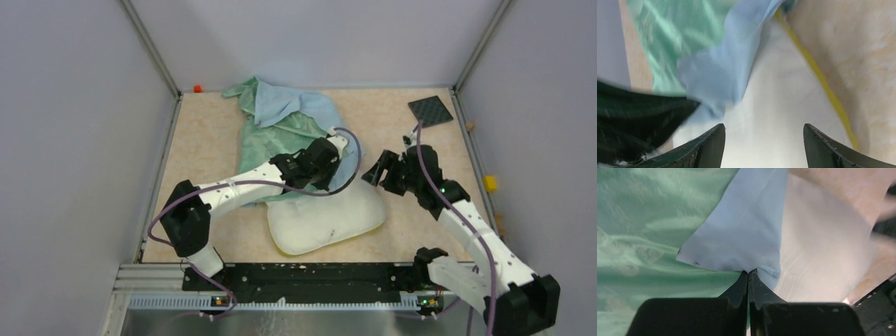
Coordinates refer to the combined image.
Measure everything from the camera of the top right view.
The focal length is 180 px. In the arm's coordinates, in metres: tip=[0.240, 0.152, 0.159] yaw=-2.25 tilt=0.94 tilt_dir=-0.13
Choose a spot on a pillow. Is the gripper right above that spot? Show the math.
Pillow: at (772, 125)
Going straight down, the gripper lands at: (823, 106)
Gap right in the picture ~ -0.054 m
Gap up in the picture ~ -0.026 m
Picture right, in the arm's axes = (cos(yaw), sin(yaw)) = (cos(-2.25), sin(-2.25)) = (-0.628, -0.778)
Picture up, in the arm's axes = (-sin(yaw), cos(yaw)) = (0.778, -0.628)
Move = gap right * picture right + gap up * picture up = -0.054 * (-0.628, -0.778) + (-0.026) * (0.778, -0.628) = (0.014, 0.058) m
New position = tip + move = (0.240, 0.152) + (0.014, 0.058) = (0.254, 0.210) m
Length of the move = sqrt(0.014**2 + 0.058**2) = 0.060 m
Lined up (within 0.02 m)? 0.060 >= 0.02, so no
